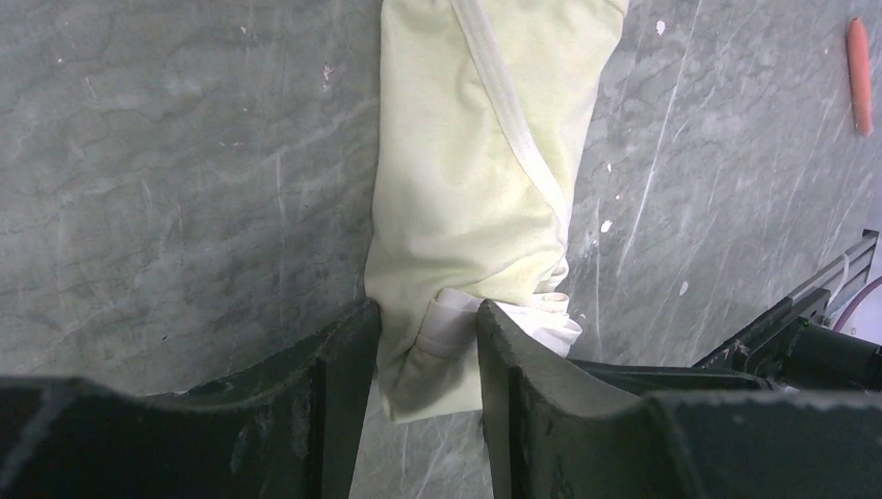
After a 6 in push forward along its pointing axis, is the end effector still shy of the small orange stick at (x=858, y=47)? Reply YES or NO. YES
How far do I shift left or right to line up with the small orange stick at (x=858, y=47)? My estimate is 0.325 m to the right.
